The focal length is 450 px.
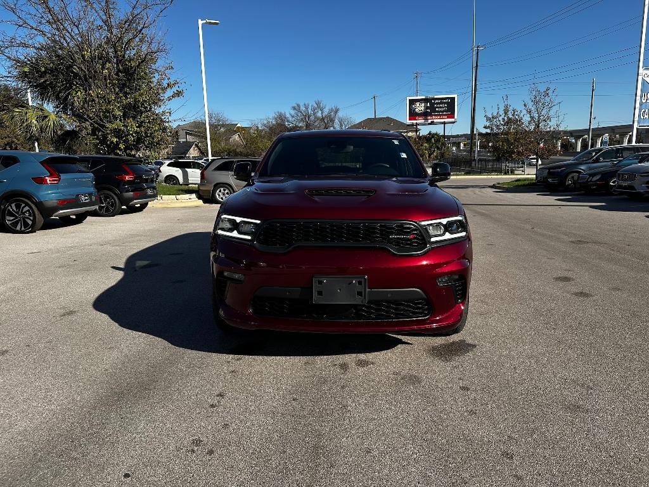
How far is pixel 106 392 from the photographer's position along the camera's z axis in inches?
112

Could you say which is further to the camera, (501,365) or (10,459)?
(501,365)

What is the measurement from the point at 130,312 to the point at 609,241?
7.43 m

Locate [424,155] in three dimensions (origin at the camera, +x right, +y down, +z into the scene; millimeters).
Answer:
(13059, -11566, 58594)

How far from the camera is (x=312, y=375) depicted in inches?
119

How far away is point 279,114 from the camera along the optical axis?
75.5 metres

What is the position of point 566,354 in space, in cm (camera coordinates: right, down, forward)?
(177, 81, 327)

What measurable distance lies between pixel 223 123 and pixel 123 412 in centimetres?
7688

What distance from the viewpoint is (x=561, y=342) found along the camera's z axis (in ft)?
11.4

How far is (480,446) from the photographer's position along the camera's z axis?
7.40 ft

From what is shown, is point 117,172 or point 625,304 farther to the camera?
point 117,172

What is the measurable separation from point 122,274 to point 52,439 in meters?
3.60

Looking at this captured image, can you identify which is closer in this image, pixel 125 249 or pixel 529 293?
pixel 529 293

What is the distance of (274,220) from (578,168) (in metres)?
18.9

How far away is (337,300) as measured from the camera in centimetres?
279

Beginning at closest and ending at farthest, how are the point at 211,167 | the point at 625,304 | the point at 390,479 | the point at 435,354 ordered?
the point at 390,479 < the point at 435,354 < the point at 625,304 < the point at 211,167

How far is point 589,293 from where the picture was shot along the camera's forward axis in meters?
4.71

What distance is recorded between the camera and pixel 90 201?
952 centimetres

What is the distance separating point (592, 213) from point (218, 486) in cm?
1216

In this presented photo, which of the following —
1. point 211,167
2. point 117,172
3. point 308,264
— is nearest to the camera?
point 308,264

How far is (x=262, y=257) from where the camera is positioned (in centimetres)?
289

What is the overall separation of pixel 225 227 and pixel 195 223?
7706 millimetres

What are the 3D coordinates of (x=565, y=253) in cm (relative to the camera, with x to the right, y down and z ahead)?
(359, 16, 669)
